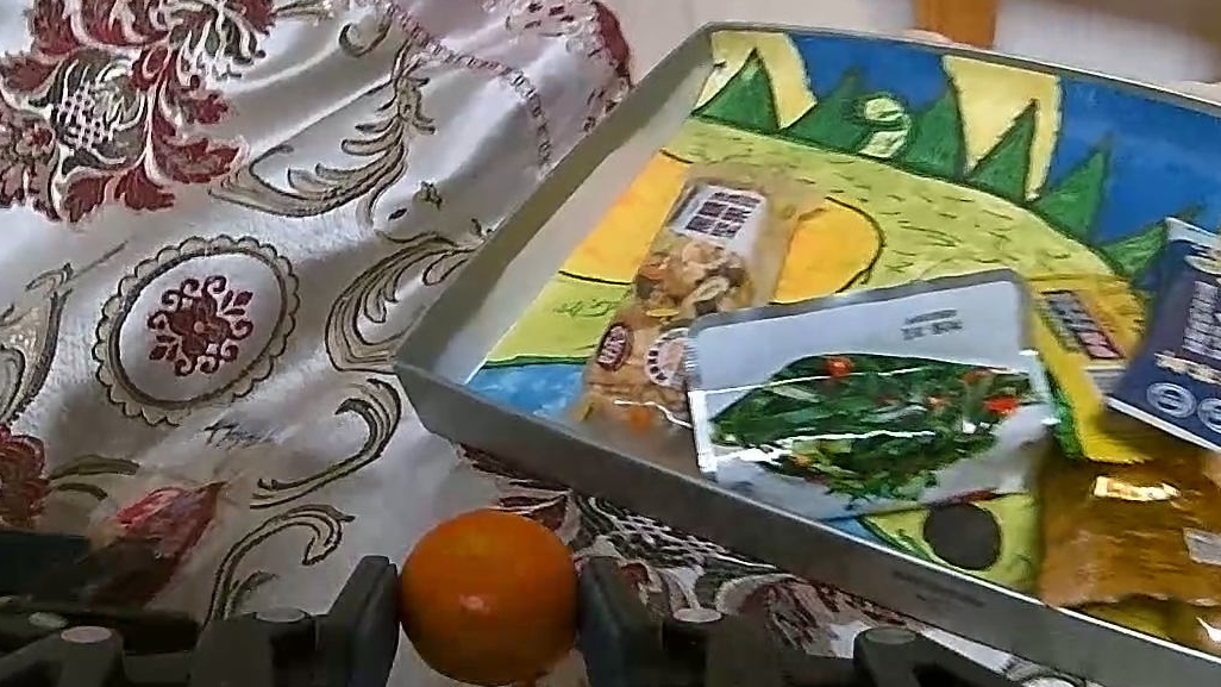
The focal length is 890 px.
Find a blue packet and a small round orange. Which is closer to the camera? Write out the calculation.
Blue packet: pixel (1194, 344), depth ~ 18.8 cm
Small round orange: pixel (488, 588), depth ~ 13.2 cm
Compare the depths: 13.2 < 18.8
Closer to the camera: small round orange
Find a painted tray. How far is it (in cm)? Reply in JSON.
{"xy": [896, 582], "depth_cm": 19.9}
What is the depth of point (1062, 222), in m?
0.293
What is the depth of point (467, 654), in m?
0.131
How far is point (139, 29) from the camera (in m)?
0.417
